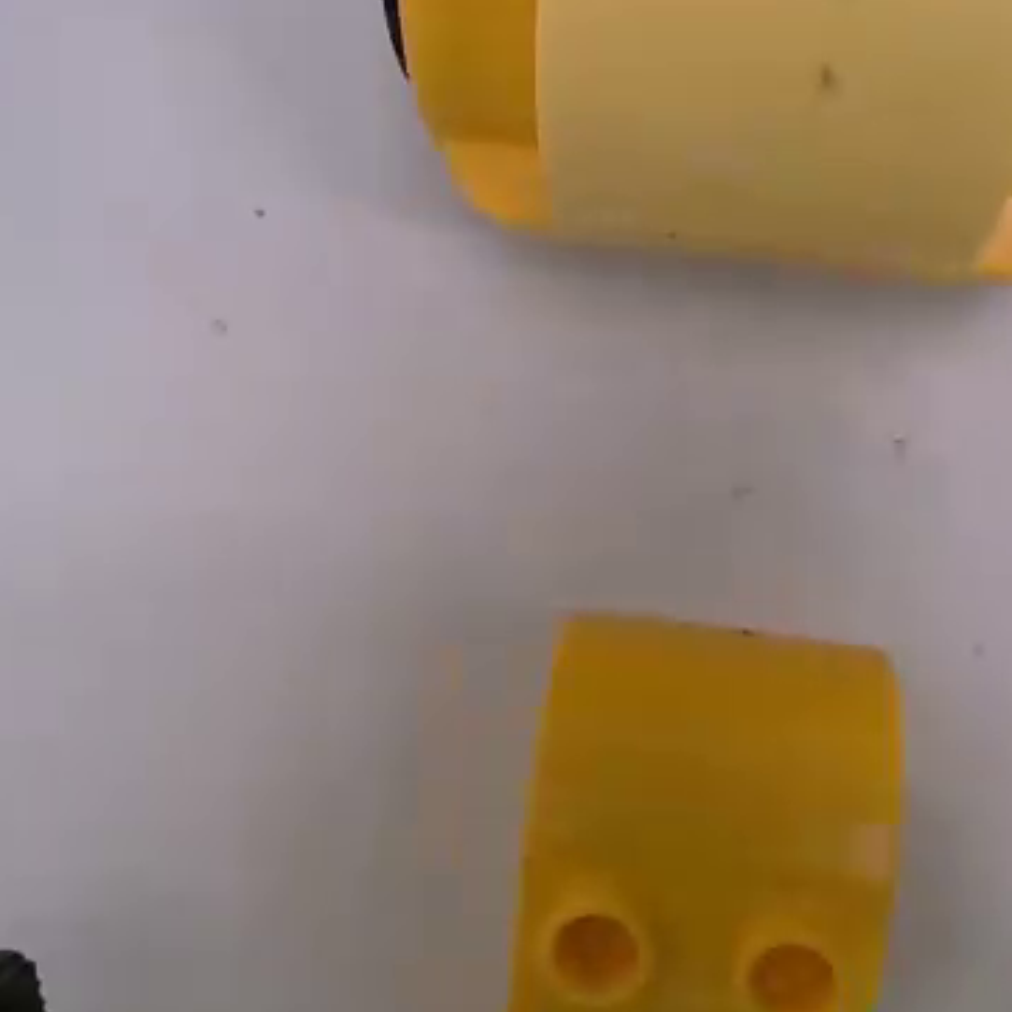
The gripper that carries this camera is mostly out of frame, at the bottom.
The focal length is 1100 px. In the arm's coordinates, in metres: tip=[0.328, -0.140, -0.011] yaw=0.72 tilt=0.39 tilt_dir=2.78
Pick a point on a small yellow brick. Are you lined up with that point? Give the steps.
Small yellow brick: pixel (699, 856)
Where the gripper would land: (581, 1007)
Offset right in the picture ≈ 0.010 m
Offset up in the picture ≈ 0.014 m
Picture right, in the arm's axes = (cos(yaw), sin(yaw)) = (cos(0.72), sin(0.72)) = (0.752, 0.659)
Picture up, in the arm's axes = (-sin(yaw), cos(yaw)) = (-0.659, 0.752)
Move = offset right × picture right + offset up × picture up = 0.010 × (0.752, 0.659) + 0.014 × (-0.659, 0.752) = (-0.002, 0.017) m
New position = tip + move = (0.328, -0.140) + (-0.002, 0.017) = (0.326, -0.123) m
Length of the move = √((-0.002)² + 0.017²) = 0.017 m
Lined up (within 0.02 m)? 0.017 < 0.02, so yes
